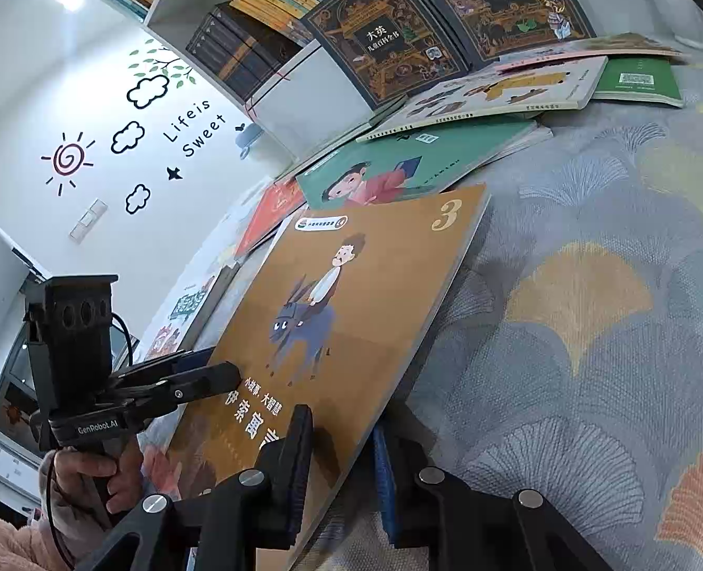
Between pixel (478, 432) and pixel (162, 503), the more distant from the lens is pixel (478, 432).
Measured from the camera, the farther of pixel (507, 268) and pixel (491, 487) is pixel (507, 268).
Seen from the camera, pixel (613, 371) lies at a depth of 3 inches.
